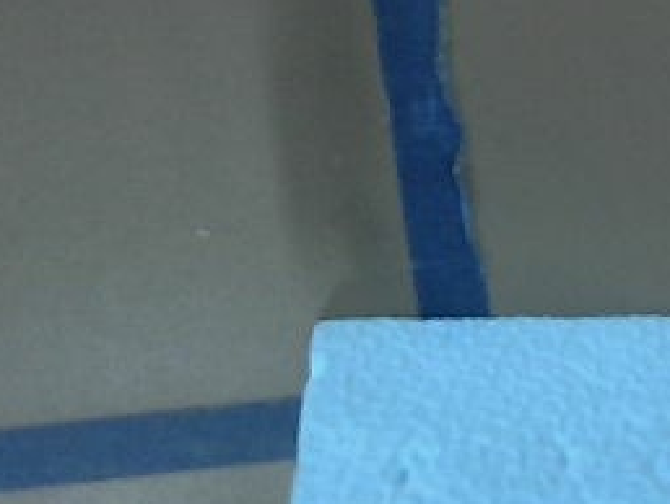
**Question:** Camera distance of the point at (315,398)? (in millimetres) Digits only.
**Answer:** 147

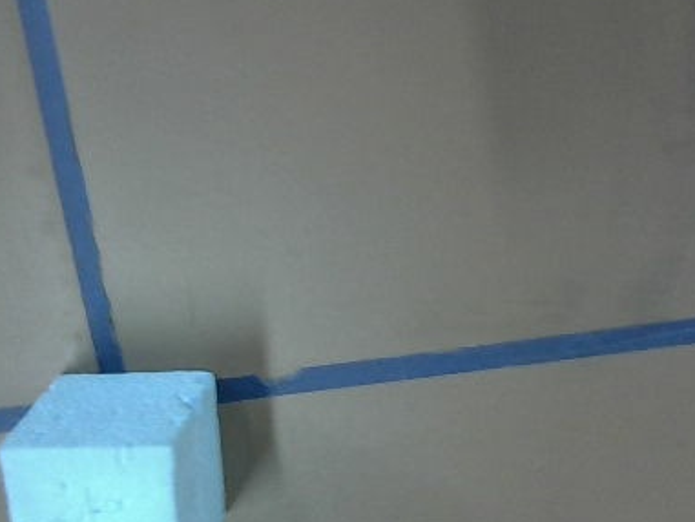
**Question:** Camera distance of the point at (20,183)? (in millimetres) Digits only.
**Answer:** 300

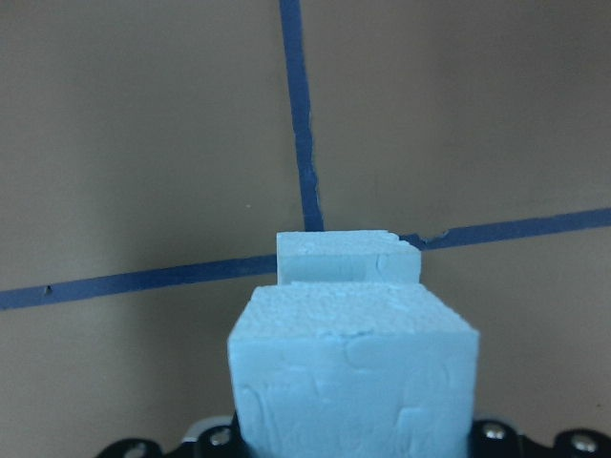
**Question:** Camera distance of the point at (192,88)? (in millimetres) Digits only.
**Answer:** 216

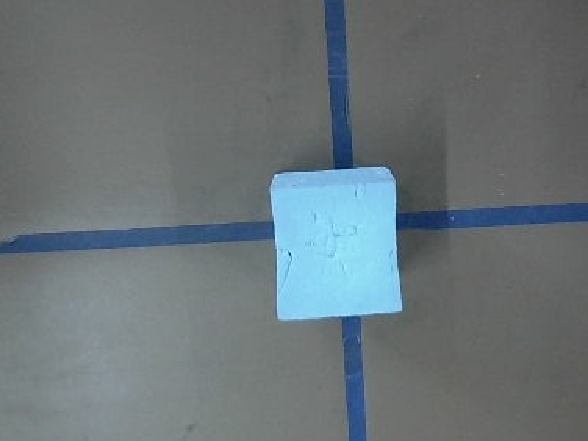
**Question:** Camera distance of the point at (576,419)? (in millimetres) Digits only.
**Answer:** 393

